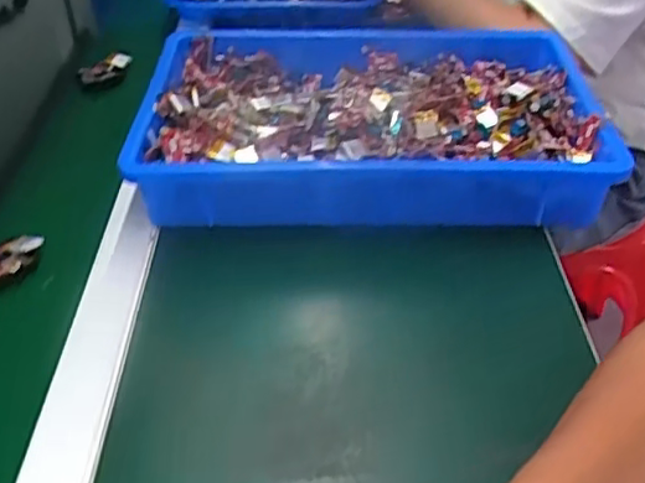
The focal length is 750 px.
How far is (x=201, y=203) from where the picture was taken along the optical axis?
21.66 inches

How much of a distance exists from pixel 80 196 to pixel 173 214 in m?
0.431

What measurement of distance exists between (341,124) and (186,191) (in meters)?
0.139

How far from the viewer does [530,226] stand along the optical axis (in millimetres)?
571

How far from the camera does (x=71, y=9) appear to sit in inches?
65.08

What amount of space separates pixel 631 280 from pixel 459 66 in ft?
1.896

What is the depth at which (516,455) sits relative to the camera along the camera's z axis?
1.351 feet

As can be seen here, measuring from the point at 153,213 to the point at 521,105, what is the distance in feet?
0.997

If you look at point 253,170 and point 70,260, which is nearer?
point 253,170

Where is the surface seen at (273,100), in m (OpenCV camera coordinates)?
(-0.042, -0.122, 0.651)

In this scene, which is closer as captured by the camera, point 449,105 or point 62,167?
point 449,105

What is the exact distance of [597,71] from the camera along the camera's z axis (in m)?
0.768

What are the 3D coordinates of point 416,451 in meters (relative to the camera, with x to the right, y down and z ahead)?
(0.052, 0.118, 0.421)

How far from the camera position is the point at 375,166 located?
1.738ft

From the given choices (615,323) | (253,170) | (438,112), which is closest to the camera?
(253,170)

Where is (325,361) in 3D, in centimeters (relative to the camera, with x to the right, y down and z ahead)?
(0.2, 7.5, 47.4)

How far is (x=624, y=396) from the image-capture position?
36.4 centimetres

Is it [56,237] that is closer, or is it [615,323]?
[56,237]

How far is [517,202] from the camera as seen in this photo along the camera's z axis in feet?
1.824

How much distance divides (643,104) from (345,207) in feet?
1.699

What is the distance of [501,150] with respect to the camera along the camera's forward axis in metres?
0.570

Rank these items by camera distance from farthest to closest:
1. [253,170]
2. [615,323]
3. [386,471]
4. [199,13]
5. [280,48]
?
1. [615,323]
2. [199,13]
3. [280,48]
4. [253,170]
5. [386,471]

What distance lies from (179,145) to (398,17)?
41.5 centimetres
